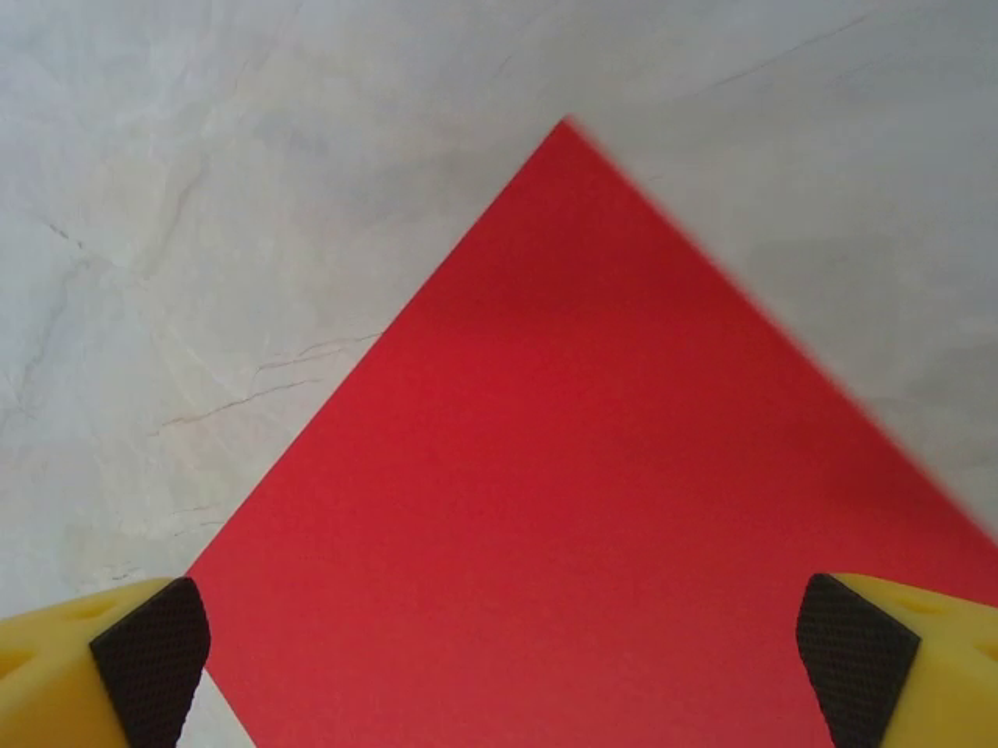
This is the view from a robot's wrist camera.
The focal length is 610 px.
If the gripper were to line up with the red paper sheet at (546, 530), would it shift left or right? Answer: Right.
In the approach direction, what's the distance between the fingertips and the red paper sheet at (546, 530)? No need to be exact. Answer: 4 centimeters.
